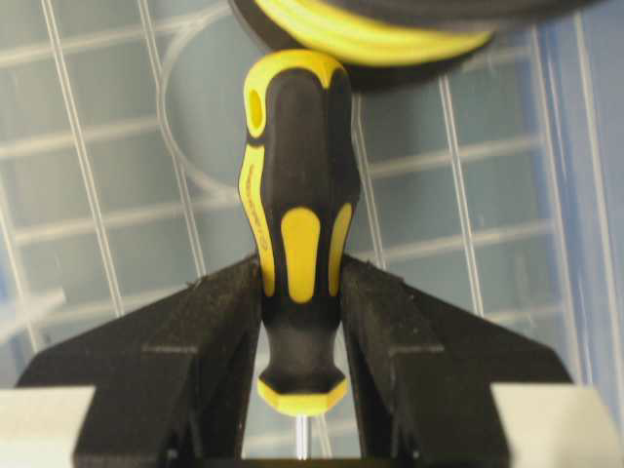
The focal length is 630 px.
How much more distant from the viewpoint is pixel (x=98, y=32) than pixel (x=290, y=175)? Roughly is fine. 57 mm.
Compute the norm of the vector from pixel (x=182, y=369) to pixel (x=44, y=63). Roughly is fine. 131 mm.
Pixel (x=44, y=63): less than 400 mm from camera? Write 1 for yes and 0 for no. 1
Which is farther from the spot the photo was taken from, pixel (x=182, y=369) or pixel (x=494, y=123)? Pixel (x=494, y=123).
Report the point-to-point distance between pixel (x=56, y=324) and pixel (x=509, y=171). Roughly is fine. 144 mm.
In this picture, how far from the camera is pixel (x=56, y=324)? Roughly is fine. 195 mm.
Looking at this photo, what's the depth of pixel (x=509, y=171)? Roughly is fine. 182 mm.
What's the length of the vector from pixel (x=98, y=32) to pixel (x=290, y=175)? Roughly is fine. 92 mm.
